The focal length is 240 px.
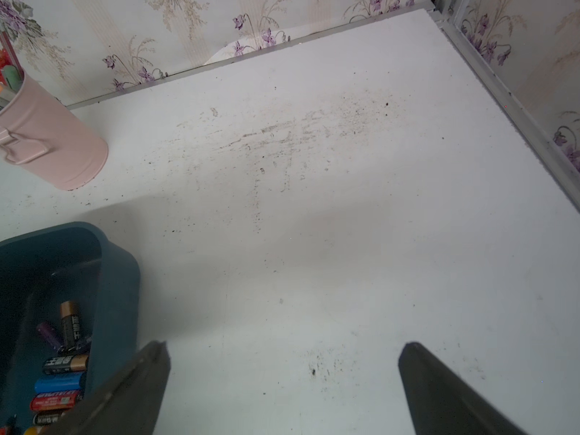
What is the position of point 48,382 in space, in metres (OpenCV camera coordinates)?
(-0.232, 0.147, 0.222)

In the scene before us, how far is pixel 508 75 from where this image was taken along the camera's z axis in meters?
0.382

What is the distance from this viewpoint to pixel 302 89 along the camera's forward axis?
361mm

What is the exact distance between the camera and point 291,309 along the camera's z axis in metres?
0.241

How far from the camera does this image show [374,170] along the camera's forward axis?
29.4 cm

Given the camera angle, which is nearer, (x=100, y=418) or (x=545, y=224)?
(x=100, y=418)

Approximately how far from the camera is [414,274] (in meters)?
0.244

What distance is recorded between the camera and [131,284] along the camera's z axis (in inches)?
9.41

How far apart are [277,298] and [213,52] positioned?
1.384 ft

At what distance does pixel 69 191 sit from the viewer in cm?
33.1

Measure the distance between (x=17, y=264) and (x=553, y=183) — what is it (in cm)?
57.8

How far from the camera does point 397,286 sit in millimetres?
241

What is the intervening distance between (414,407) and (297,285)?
0.169 metres

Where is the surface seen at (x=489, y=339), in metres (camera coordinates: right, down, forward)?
(0.169, 0.097, 0.217)

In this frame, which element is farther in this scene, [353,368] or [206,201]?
[206,201]

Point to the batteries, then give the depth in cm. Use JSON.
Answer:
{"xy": [61, 383], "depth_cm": 21.9}

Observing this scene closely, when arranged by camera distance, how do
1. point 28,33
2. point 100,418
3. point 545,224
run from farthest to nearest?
point 28,33 → point 545,224 → point 100,418
